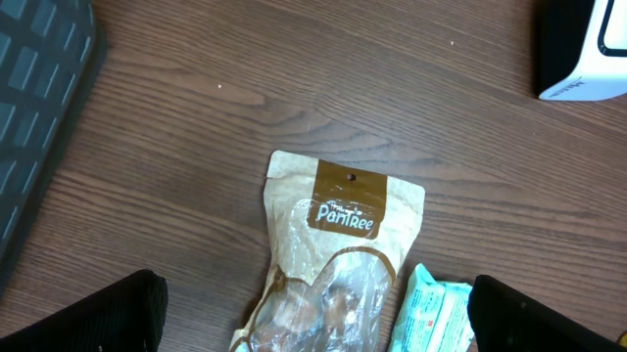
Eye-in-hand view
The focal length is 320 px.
Input: Give me the depth of point column 408, row 153.
Output: 32.0 centimeters.
Input: Estimate the distance between the camera and point column 336, row 31.
Output: 31.6 centimeters.
Input: How far away from the viewer does point column 440, row 118 sit?
Output: 32.5 centimeters.
Input: How far apart are point column 368, row 257 and point column 200, row 298 in real space, point to point?
Output: 16.0 centimeters.
Input: Could you estimate how far point column 403, row 305 is from the camera?
Output: 29.7 centimeters.
Input: Find the distance between point column 336, row 31 and point column 408, row 153.
Output: 14.1 centimeters.
Input: Guess how far point column 323, row 82 is from the lens.
Output: 31.3 centimeters.
Input: depth of point column 200, row 298
Output: 29.4 centimeters.
